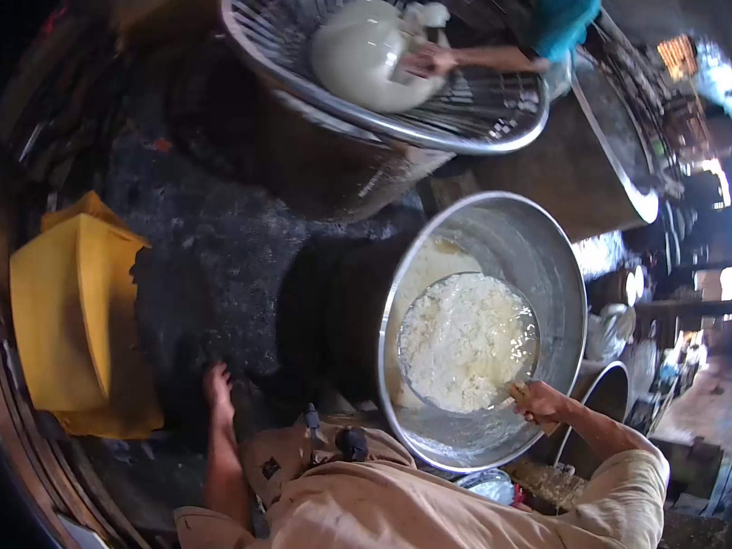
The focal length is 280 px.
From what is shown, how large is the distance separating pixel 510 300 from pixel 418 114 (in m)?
0.544

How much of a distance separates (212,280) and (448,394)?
3.511 feet

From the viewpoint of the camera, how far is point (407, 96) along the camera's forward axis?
1.981 feet

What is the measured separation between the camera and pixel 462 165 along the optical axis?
1.335m

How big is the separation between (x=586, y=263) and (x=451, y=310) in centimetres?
231.0

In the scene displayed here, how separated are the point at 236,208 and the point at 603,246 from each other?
3.080 metres

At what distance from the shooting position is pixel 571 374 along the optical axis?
0.727 m

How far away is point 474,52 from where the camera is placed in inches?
18.34

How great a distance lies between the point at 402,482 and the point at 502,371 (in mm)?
330

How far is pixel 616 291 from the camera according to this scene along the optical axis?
185.7 centimetres

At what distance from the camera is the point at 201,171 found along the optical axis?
3.444ft

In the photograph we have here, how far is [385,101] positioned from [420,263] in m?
0.663

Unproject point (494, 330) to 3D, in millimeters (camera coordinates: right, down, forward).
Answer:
(247, 109, 498)

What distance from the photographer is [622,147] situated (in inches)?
33.41

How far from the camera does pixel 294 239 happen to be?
124.7 centimetres

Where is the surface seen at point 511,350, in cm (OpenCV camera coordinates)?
(28.9, 15.2, 49.7)

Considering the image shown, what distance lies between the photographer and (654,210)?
95.8 cm

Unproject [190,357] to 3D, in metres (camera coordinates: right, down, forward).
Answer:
(-0.830, 0.377, 1.096)
